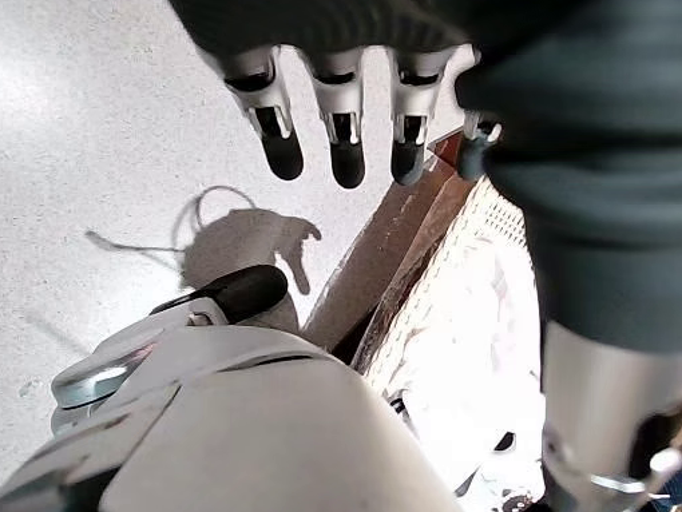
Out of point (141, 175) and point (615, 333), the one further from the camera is point (141, 175).
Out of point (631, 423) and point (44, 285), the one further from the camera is point (44, 285).
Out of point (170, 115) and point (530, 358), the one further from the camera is point (170, 115).
